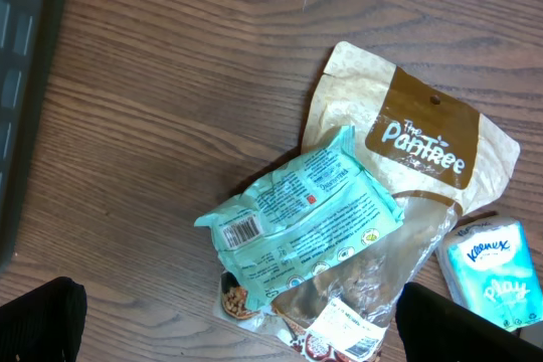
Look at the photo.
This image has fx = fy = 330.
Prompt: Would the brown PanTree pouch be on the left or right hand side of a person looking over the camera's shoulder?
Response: right

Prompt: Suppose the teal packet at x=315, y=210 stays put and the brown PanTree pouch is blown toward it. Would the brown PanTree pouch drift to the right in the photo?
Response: no

